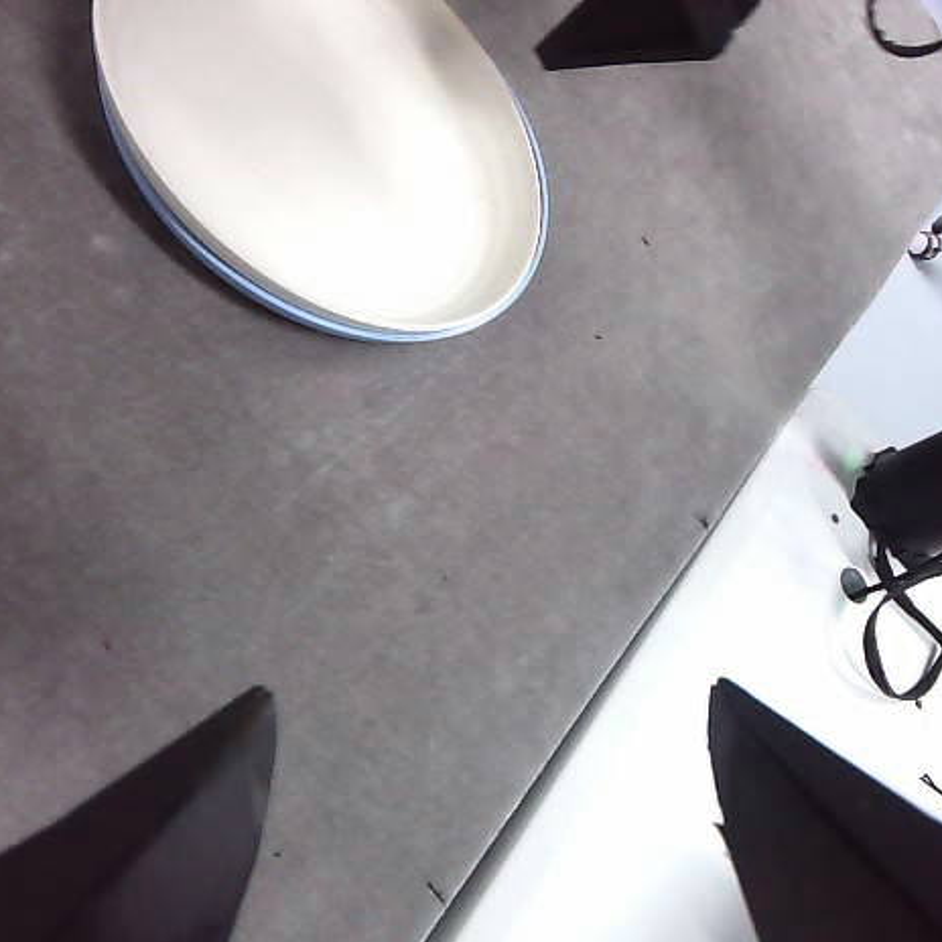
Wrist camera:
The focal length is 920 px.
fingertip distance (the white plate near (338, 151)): 347 mm
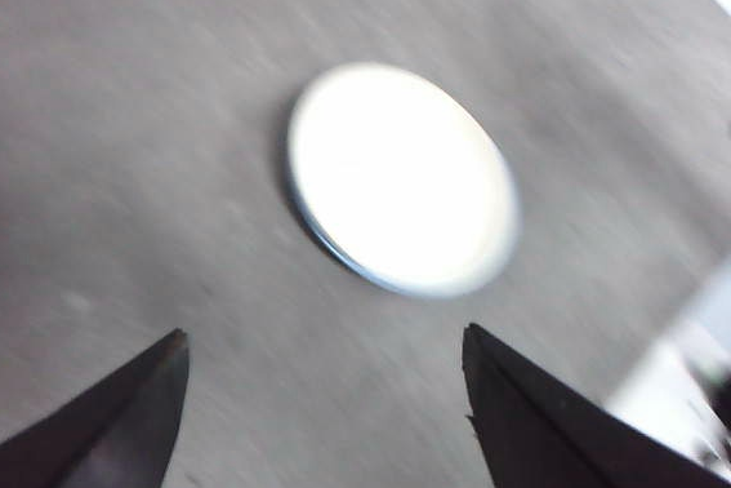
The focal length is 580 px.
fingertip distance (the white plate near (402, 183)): 387 mm
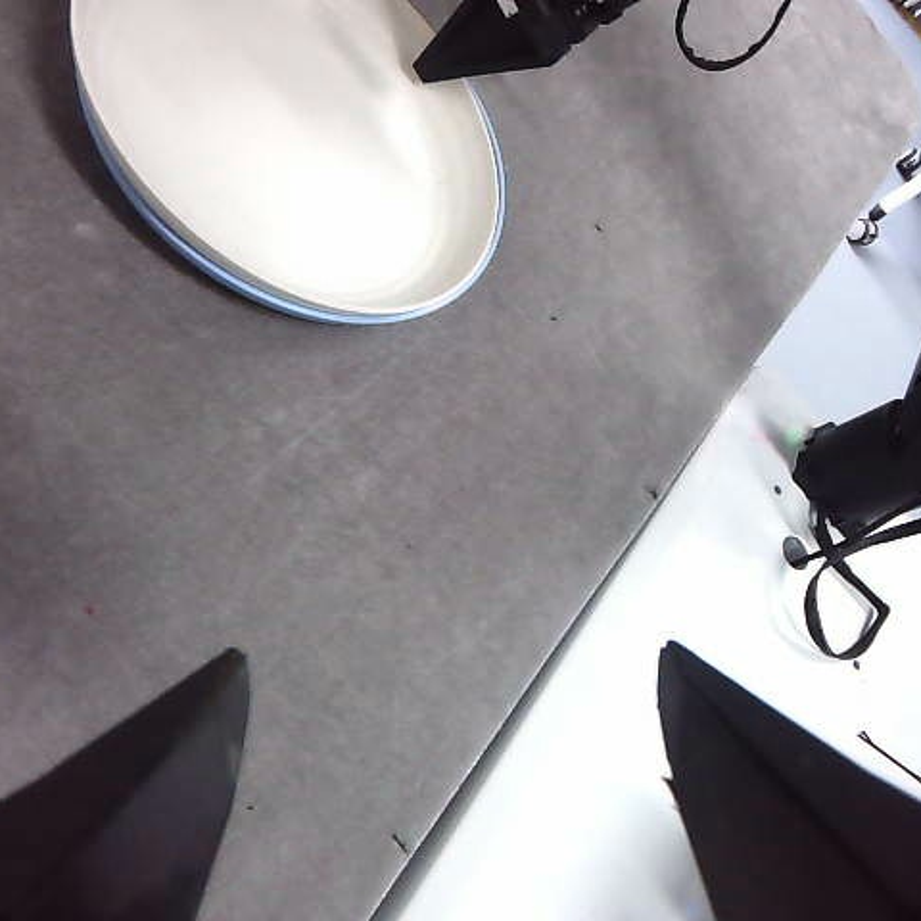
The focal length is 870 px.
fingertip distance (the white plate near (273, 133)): 342 mm
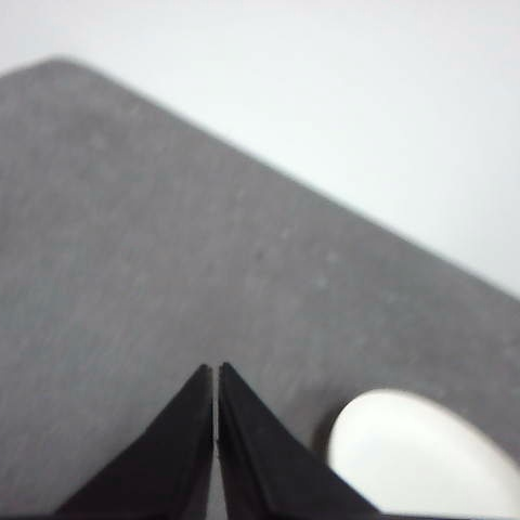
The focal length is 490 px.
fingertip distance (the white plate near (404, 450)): 294 mm
